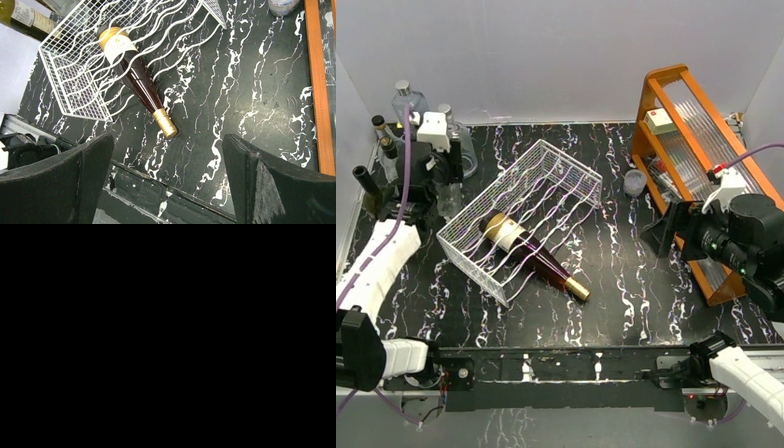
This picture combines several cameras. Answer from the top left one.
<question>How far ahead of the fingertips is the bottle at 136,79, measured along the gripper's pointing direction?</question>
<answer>roughly 27 centimeters</answer>
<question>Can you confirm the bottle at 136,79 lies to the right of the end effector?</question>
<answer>no</answer>
